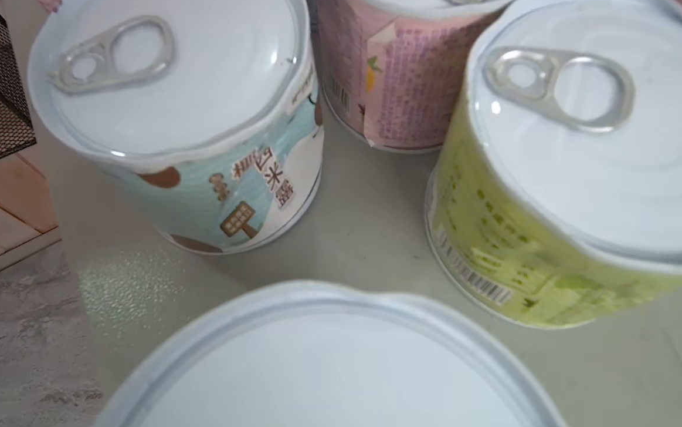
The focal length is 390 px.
**Question:** Guess how far pixel (573, 12) is from the lens.
**Answer:** 106 millimeters

**Question:** From this vantage point, how far off is pixel (309, 159)?
**Answer:** 146 millimeters

**Question:** Is the gap between the camera and pixel (247, 132) smaller than 40 millimeters?
**Answer:** no

